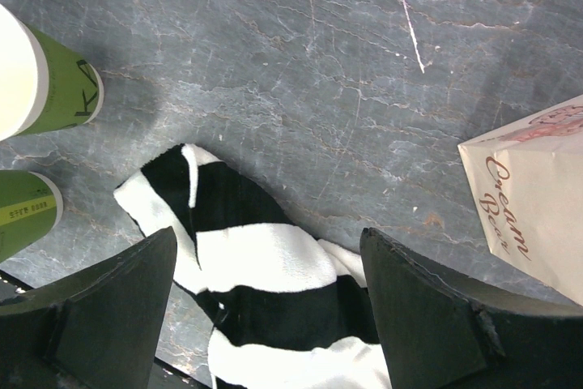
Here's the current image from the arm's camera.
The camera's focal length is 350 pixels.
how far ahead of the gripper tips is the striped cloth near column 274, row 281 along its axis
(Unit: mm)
roughly 45 mm
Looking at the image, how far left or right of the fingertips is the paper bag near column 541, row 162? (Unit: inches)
right: 7 in
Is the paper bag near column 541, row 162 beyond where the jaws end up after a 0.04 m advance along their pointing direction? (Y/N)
Y
